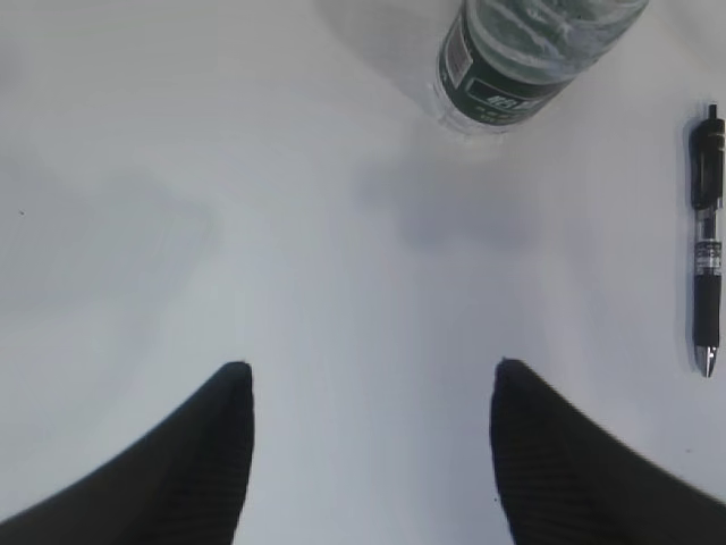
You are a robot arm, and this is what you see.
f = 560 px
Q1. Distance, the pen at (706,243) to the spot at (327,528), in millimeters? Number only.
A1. 239

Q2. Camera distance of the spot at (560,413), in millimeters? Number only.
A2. 94

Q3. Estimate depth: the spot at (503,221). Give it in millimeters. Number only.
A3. 287

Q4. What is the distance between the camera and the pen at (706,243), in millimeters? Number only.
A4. 291

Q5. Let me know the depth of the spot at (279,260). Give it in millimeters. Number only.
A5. 277

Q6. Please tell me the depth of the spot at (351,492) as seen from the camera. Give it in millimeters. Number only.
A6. 273

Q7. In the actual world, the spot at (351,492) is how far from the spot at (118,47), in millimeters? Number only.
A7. 247

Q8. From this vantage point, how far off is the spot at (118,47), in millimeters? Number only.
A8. 279

